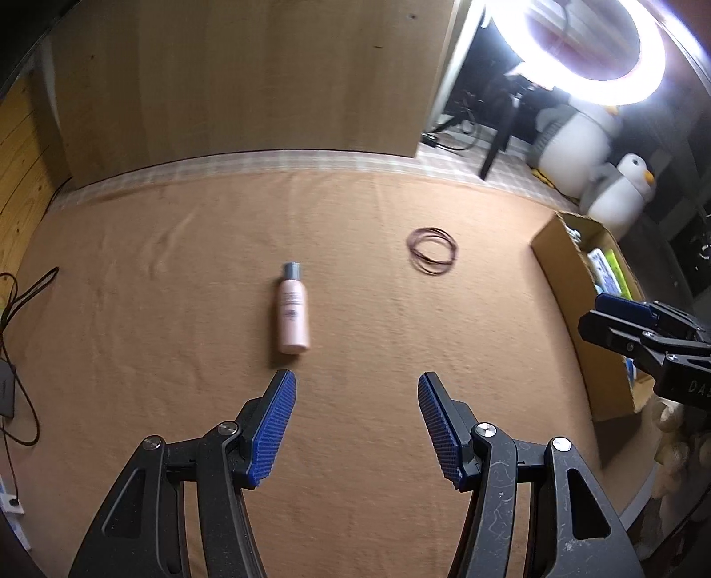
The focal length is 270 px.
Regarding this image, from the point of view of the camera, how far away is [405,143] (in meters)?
0.35

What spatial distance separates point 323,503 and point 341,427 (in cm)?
6.5

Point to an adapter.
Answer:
(8, 382)

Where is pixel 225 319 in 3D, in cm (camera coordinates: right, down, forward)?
(-11.3, 1.4, 22.1)

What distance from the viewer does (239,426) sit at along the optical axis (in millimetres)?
75

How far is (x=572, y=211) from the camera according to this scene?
447mm

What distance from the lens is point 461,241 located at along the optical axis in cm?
31.3

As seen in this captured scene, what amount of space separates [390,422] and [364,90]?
36.9cm

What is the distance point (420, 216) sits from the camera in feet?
1.04

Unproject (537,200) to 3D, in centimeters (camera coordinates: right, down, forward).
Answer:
(35.0, -19.9, 41.9)

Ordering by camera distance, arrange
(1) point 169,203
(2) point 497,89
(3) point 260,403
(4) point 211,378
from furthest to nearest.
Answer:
(2) point 497,89 → (1) point 169,203 → (4) point 211,378 → (3) point 260,403

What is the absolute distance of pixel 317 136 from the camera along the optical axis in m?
0.32

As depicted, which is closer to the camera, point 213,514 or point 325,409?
point 213,514

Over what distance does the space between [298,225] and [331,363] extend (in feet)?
0.49

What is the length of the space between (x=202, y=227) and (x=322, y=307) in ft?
0.53

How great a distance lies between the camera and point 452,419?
0.08 metres

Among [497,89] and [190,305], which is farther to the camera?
[497,89]

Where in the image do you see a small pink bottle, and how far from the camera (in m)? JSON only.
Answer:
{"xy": [292, 314], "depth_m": 0.218}

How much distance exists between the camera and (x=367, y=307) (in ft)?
0.82
